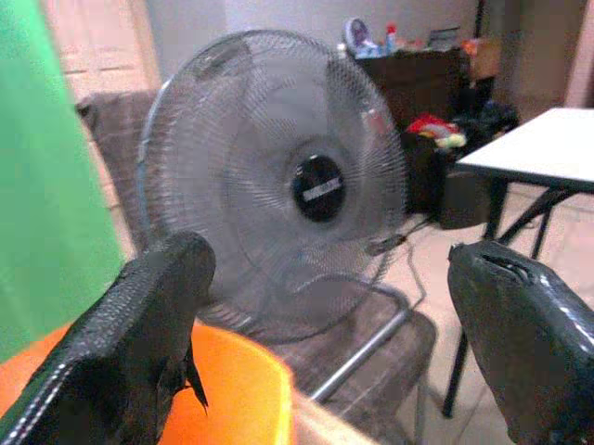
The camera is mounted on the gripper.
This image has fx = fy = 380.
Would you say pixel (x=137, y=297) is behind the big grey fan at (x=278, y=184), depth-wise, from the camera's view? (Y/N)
N
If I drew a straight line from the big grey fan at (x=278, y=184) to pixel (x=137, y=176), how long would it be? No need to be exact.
Around 151mm
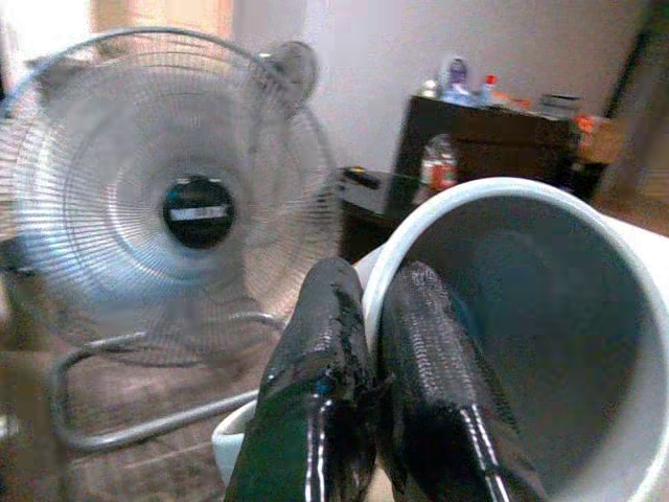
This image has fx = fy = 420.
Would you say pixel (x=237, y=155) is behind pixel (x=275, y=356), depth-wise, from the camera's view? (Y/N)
Y
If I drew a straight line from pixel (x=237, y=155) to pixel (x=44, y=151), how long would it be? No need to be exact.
Around 195mm
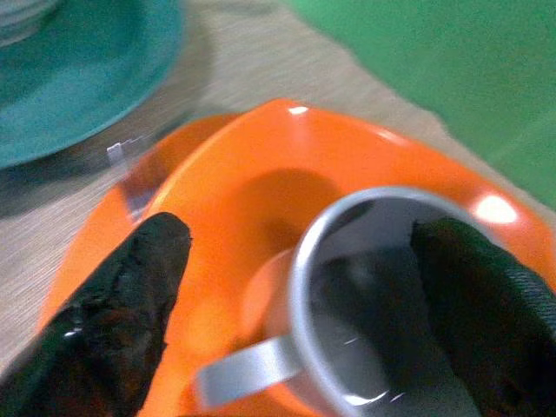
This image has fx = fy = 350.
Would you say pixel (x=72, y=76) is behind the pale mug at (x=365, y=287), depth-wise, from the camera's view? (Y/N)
Y
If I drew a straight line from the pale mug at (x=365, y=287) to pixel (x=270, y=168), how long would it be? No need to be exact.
Around 74mm
